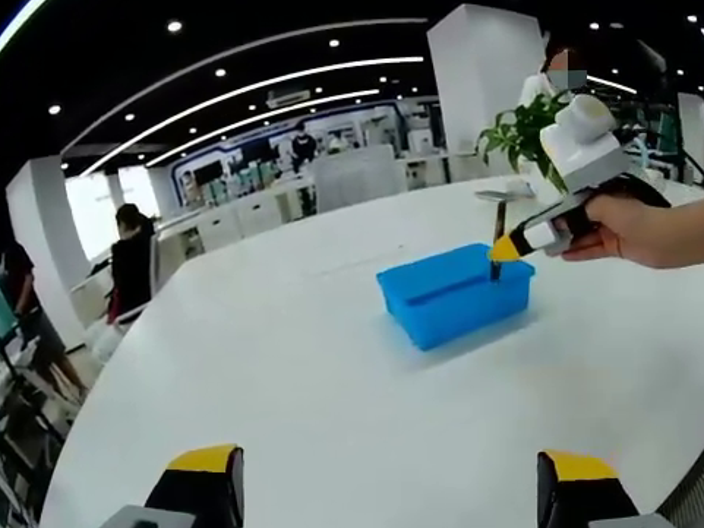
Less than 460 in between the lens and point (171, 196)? yes
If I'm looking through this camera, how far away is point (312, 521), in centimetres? 17.0 cm
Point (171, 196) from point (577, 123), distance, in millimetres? 5975 mm
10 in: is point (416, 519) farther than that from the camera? no
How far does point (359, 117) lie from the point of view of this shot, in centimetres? 487.9 cm
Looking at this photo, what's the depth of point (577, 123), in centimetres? 18.2 cm
